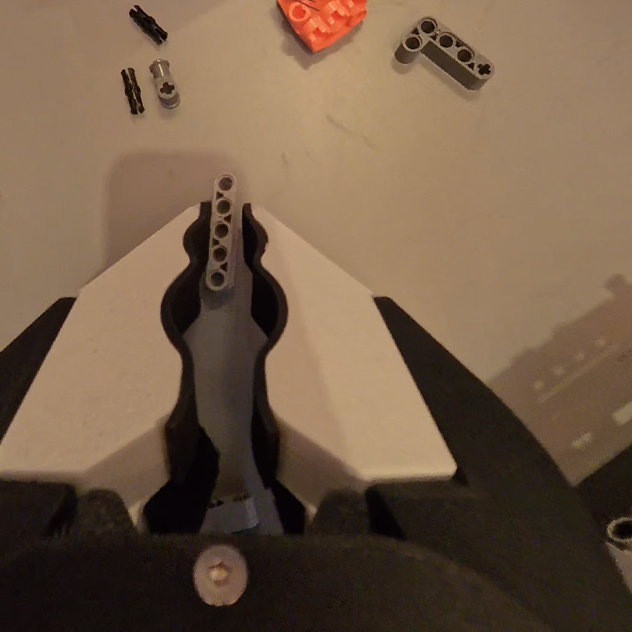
What is the distance between the camera and the grey L-shaped beam at pixel (444, 53)? Answer in cm. Answer in JSON.
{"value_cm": 16.1}
What is the distance between the camera and the grey table at pixel (453, 208)? Answer in cm. Answer in JSON.
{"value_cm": 16.9}
What is the distance between the camera and the grey axle connector at pixel (165, 83)? Answer in cm. Answer in JSON.
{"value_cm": 14.5}
What is the distance between the camera and the lighter grey perforated beam at pixel (221, 232)? Answer in cm. Answer in JSON.
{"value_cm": 15.2}
What is the distance between the camera and the orange block at pixel (323, 18)? Answer in cm. Answer in JSON.
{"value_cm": 15.1}
What is the distance between the camera and the spot at (32, 69)? Answer in cm. Answer in JSON.
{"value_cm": 14.5}
